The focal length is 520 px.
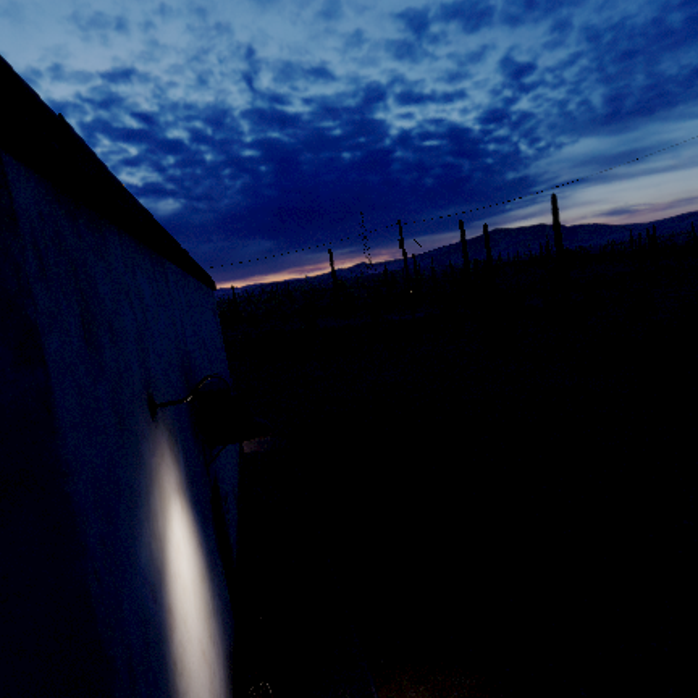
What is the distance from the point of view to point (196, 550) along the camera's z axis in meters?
4.20

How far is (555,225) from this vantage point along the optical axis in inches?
1501

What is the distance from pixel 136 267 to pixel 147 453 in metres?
1.46

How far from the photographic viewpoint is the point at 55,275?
213cm

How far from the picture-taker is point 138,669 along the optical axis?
7.35ft

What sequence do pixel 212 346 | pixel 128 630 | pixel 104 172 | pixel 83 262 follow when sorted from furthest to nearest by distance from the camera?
pixel 212 346, pixel 104 172, pixel 83 262, pixel 128 630

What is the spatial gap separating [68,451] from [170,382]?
8.45 ft

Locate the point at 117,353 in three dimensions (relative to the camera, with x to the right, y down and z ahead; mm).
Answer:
(-1238, 21, 2863)

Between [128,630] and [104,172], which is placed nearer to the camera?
[128,630]

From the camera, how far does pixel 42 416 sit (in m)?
1.88

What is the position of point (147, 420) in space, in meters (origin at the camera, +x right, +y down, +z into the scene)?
(-1.24, 0.45, 3.31)

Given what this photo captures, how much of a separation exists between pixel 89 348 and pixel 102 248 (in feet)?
2.72

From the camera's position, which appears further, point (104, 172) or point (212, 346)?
point (212, 346)

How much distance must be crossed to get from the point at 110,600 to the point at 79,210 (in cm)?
181

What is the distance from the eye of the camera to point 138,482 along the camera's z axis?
2.80 meters

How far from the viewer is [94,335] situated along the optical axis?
8.23 ft

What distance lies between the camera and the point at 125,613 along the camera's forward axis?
7.24ft

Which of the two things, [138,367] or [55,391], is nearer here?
[55,391]

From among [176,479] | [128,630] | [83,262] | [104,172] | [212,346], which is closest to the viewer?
[128,630]

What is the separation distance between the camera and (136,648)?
2.27 metres

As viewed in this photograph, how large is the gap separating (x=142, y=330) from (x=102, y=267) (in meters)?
0.86

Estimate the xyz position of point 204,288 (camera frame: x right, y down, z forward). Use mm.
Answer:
(-3010, -1277, 11071)

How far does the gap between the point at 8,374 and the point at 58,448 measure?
30cm
